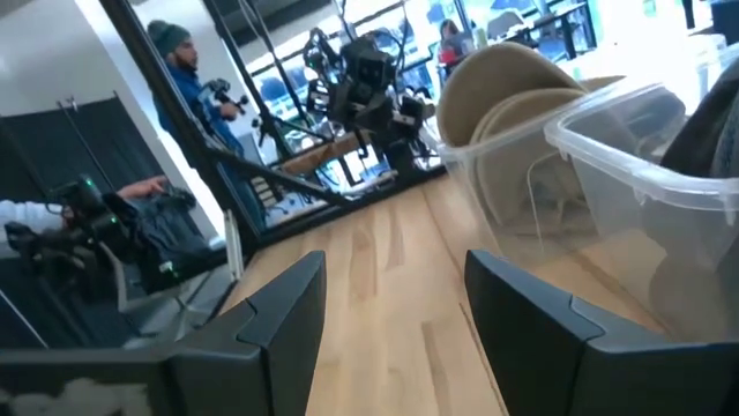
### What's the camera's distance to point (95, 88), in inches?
Point (95, 88) sits about 110.4 in away.

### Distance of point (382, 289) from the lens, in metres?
0.469 m, roughly.

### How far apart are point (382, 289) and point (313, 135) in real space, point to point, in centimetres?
It's about 147.4 cm.

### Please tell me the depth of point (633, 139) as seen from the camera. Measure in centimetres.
It's 31.7 cm away.

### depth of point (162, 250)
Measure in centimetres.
It's roughly 83.0 cm from the lens.

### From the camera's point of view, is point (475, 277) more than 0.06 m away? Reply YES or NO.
YES

